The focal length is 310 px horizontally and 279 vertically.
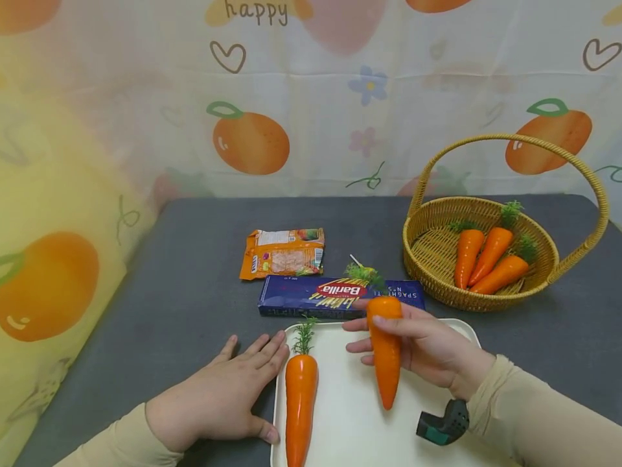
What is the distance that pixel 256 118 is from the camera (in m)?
0.59

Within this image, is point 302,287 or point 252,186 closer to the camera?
point 302,287

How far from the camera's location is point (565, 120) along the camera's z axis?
58.0 cm

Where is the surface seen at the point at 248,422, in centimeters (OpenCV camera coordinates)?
(-7.3, 24.6, 37.2)

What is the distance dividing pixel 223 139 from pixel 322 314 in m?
0.43

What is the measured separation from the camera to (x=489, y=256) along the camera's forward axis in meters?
0.55

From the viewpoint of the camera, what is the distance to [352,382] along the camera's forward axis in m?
0.44

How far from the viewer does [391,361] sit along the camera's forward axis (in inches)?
14.99

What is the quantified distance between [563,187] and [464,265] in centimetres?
40.9

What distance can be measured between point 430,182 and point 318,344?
0.48m

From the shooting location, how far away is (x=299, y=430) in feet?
1.28

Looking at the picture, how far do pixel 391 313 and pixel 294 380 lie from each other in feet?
0.55

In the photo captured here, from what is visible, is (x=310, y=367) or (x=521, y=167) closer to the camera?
(x=310, y=367)

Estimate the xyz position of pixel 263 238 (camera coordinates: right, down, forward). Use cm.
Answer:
(-9.5, 1.2, 63.8)

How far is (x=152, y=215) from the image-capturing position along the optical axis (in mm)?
727

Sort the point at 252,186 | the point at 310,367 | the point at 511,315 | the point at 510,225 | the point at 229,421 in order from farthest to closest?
the point at 252,186 > the point at 510,225 > the point at 511,315 > the point at 310,367 > the point at 229,421

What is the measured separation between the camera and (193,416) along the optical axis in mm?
332

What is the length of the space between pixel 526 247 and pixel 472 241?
3.65 inches

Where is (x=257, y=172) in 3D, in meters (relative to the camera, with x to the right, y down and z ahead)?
(-0.120, -0.154, 0.716)

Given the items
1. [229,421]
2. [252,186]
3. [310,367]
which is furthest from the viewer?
[252,186]

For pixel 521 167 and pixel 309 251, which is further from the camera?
pixel 521 167

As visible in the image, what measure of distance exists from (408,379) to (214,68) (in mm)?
619

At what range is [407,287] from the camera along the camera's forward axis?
520 mm
